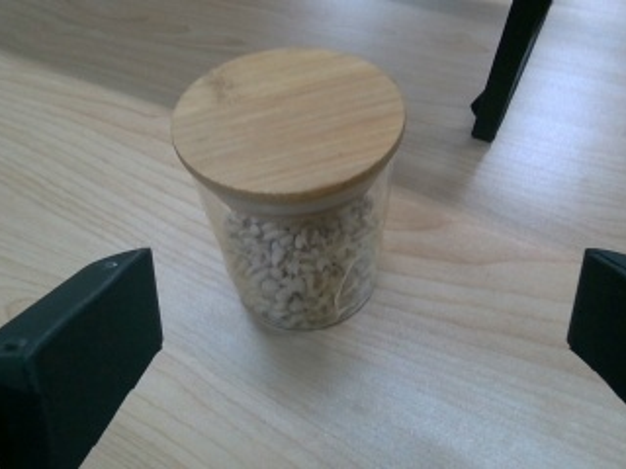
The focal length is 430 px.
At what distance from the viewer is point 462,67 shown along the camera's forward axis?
1.017 ft

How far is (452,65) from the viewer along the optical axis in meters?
0.311

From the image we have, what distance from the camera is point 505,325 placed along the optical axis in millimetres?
187

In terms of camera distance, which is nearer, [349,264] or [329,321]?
[349,264]

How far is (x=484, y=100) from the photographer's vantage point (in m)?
0.243

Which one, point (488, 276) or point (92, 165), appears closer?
point (488, 276)

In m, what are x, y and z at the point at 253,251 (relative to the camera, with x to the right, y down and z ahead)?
(-0.020, 0.006, 0.146)

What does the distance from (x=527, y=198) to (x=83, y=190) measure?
25.4cm

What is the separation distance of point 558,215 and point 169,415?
0.213 meters

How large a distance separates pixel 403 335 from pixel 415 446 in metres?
0.045

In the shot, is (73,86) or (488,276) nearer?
(488,276)

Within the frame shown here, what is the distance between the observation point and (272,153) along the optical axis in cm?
12.5

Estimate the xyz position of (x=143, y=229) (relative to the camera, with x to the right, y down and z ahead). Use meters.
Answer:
(-0.091, -0.003, 0.233)

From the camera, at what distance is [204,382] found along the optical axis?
18.0cm

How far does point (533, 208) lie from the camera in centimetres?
22.8

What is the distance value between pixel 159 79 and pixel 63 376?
28.1cm

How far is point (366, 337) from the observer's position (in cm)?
18.8
